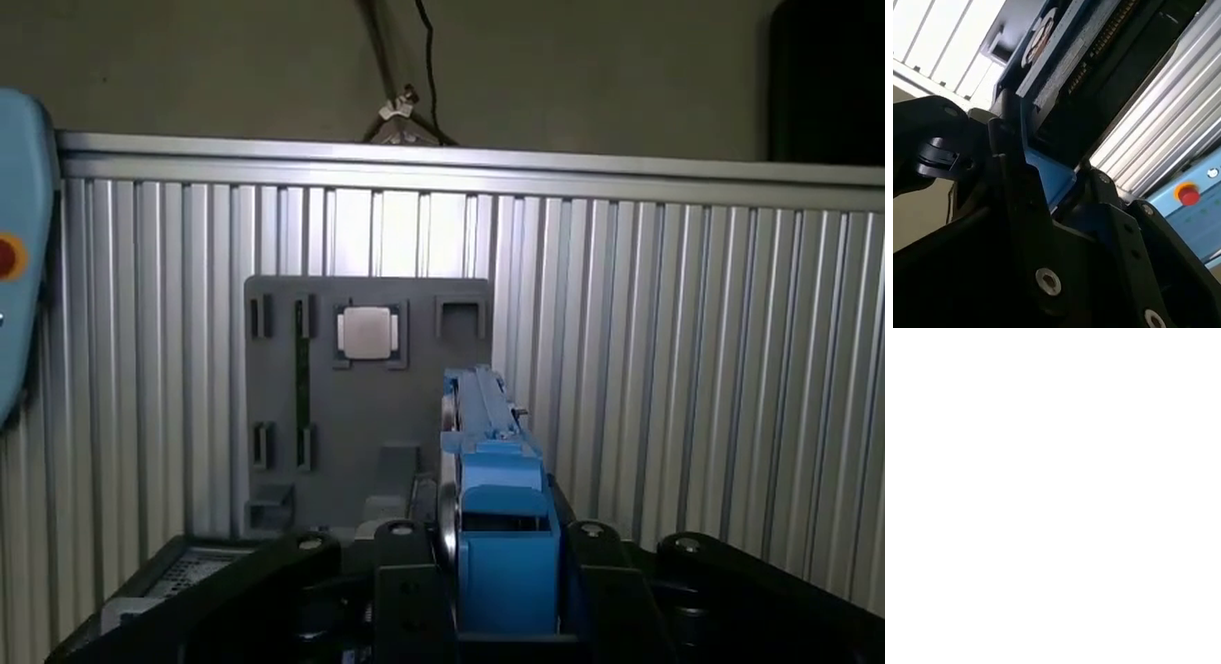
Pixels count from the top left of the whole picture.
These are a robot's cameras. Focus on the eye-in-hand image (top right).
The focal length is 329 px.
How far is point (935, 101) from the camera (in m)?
0.11
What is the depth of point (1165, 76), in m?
0.46
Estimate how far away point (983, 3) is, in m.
0.41
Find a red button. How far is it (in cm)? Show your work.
Location: (1187, 196)
Edge pixels: (1180, 201), (1196, 189)
Size in pixels = √((1196 − 1180)² + (201 − 189)²) = 20 px
Actual size ≈ 3.0 cm
Distance from the camera = focal length × actual size ÷ size in pixels = 329 × 3.0 ÷ 20 = 49.4 cm
